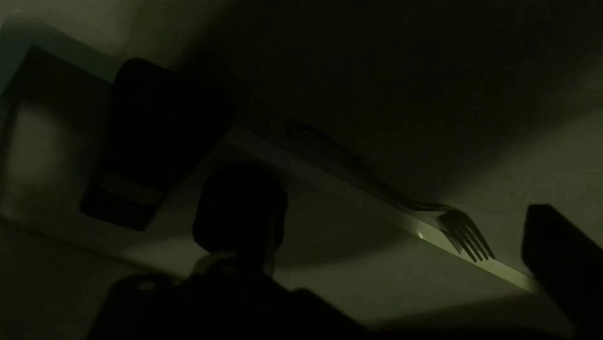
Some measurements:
Which sits in front relative to the camera, the fork at x=457, y=226 or the surface at x=22, y=319?
(a) the surface at x=22, y=319
(b) the fork at x=457, y=226
(b)
Depth estimate for the surface at x=361, y=236, please.
(a) 19.2 cm
(b) 5.7 cm
(c) 35.2 cm
(d) 10.5 cm
(c)
Kindly provide the distance between the surface at x=22, y=319 and the surface at x=0, y=273.
(a) 9.0 cm
(b) 15.5 cm
(c) 3.0 cm
(d) 5.2 cm
(d)
please estimate depth for the surface at x=252, y=82
(a) 14.8 cm
(b) 22.8 cm
(c) 9.6 cm
(b)
Is the surface at x=434, y=234 nearer to the point the photo was taken from than the surface at x=0, y=273?
(a) No
(b) Yes
(b)
Could you estimate how far the surface at x=499, y=55 is from the camera?
(a) 27.1 cm
(b) 18.2 cm
(b)
Now find how far the surface at x=499, y=55 is from the fork at x=457, y=226.
(a) 16.6 cm
(b) 36.6 cm
(c) 11.2 cm
(d) 24.7 cm
(a)
distance the surface at x=463, y=37 and the surface at x=252, y=82
(a) 33.6 cm
(b) 18.4 cm
(c) 10.1 cm
(d) 61.3 cm
(c)
